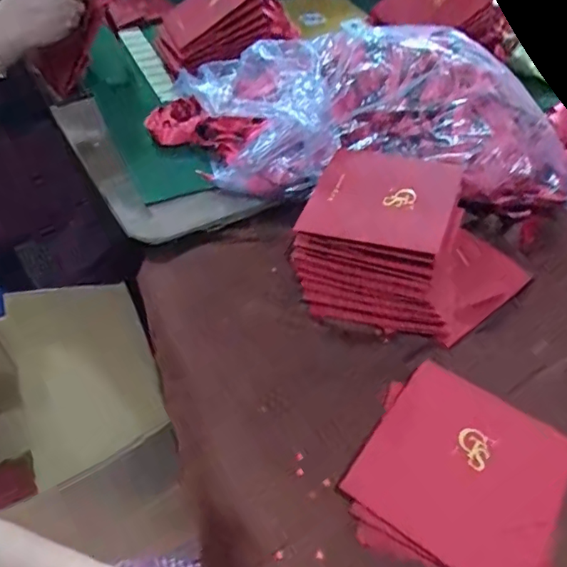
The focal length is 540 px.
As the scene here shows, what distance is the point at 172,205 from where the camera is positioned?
607 millimetres

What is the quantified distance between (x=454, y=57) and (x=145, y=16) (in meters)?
0.574

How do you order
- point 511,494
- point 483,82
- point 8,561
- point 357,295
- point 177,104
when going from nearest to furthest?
point 8,561, point 511,494, point 357,295, point 483,82, point 177,104

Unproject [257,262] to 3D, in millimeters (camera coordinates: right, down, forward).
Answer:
(-27, -22, 559)

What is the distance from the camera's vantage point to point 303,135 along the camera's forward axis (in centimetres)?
58.0

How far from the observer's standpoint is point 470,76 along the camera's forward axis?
0.609 meters

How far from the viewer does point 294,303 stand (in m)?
0.534

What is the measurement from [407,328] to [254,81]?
1.228 feet

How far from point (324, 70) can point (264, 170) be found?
17.0 cm

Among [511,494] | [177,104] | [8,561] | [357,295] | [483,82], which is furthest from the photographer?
[177,104]

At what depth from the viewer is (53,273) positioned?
3.058ft

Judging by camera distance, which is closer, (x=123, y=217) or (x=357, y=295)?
(x=357, y=295)

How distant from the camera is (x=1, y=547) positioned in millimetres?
305

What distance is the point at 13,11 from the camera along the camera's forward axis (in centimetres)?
64.1

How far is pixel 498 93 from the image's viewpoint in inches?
23.90

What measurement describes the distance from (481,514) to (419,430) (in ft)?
0.239

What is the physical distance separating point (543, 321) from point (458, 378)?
0.449 ft

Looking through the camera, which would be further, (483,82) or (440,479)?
(483,82)

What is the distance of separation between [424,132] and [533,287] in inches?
8.20

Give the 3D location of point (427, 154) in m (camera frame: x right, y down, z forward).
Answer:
(0.160, -0.143, 0.593)

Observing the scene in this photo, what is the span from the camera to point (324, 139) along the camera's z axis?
586mm

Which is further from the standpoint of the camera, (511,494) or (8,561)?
(511,494)

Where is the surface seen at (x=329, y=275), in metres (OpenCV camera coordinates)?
(0.044, -0.008, 0.519)
